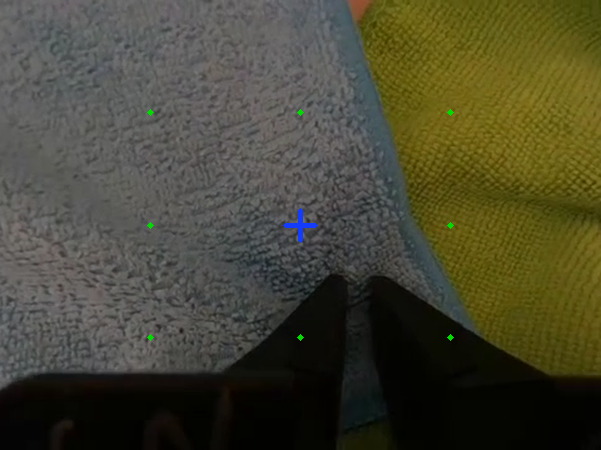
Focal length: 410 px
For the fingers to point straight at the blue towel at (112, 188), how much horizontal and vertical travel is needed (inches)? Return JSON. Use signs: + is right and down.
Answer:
{"right_in": -2.5, "down_in": -1.2}
